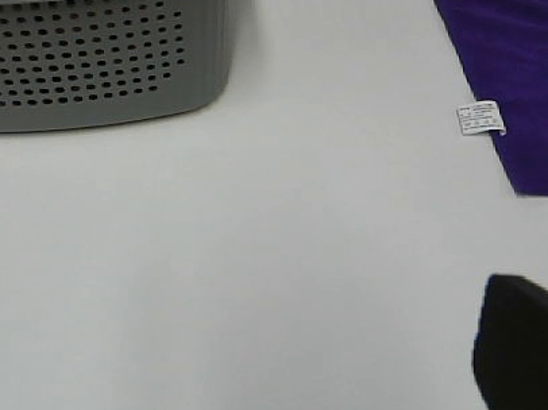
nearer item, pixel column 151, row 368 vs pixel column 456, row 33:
Pixel column 151, row 368.
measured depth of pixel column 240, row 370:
0.375 m.
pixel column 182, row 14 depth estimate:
0.404 m.
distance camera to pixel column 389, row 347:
0.388 m.
